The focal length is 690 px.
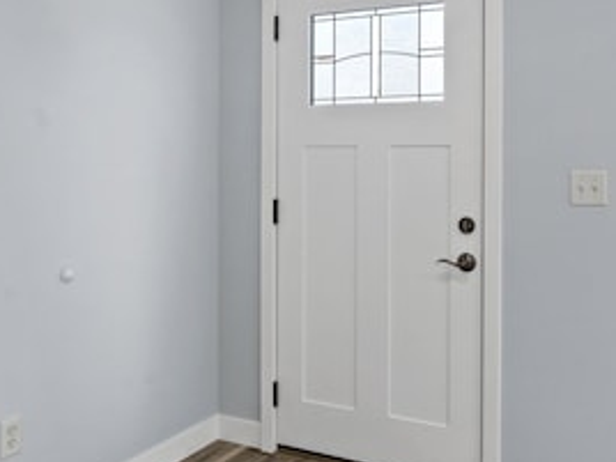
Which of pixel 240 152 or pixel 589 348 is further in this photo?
pixel 240 152

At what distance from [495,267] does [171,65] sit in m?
1.57

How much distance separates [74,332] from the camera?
8.53 ft

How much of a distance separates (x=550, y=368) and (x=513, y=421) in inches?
10.0

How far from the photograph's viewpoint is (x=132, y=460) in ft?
9.44

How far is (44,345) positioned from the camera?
2499 mm

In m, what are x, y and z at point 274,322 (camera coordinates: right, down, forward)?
(-0.13, 0.39, 3.12)

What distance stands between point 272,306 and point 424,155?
38.4 inches

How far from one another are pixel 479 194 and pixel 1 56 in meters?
1.72

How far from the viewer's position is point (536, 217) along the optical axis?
2.46 m

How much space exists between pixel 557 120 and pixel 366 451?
1563 mm

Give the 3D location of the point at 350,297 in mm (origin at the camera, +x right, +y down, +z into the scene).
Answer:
(189, 269, 2925)

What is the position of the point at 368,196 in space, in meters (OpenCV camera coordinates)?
(0.26, -0.15, 2.83)

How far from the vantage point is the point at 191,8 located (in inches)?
118

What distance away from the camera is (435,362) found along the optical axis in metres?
2.75

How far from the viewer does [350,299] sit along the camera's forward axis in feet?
9.60

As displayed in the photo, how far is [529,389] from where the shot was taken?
8.35 ft

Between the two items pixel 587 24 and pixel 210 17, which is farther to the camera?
pixel 210 17

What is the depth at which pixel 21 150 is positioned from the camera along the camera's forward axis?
235cm

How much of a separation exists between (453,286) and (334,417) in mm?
799

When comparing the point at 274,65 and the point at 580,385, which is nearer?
the point at 580,385
